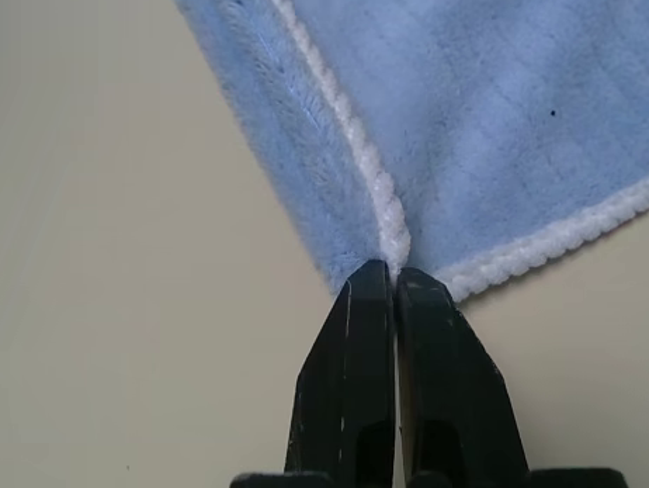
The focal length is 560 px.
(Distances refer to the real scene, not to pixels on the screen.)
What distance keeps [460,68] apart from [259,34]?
62 millimetres

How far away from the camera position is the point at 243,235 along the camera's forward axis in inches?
6.40

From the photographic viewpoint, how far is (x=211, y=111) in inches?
6.88

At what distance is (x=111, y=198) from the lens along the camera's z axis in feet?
0.541

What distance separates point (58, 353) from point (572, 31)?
0.598 ft

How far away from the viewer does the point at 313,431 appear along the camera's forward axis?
0.263 feet

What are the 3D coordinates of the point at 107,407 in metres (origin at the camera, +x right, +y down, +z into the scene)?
(-0.057, 0.043, 0.146)

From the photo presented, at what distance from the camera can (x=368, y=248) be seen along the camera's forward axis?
14.1cm

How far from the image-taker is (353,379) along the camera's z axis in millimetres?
88

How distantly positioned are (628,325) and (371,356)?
0.106 meters

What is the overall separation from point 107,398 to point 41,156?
7.6 cm

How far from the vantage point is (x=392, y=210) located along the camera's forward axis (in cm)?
14.0

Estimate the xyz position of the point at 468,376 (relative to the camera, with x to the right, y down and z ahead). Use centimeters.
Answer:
(2.3, 2.1, 8.7)

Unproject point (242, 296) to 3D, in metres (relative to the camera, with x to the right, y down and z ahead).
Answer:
(-0.023, 0.015, 0.157)

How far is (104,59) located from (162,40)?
2.0cm

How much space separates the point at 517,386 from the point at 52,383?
12.5 cm

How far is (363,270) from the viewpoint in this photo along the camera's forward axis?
12.1 centimetres

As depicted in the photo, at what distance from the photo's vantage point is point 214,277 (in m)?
0.158
